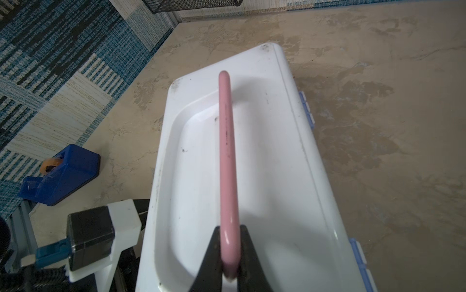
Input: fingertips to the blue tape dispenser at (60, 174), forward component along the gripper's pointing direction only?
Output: 224 mm
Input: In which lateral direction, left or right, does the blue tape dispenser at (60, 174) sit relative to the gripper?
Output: left
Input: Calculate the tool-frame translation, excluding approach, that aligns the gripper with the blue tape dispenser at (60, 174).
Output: left by 355 mm, down by 122 mm
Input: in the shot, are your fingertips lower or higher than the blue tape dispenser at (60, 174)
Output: lower
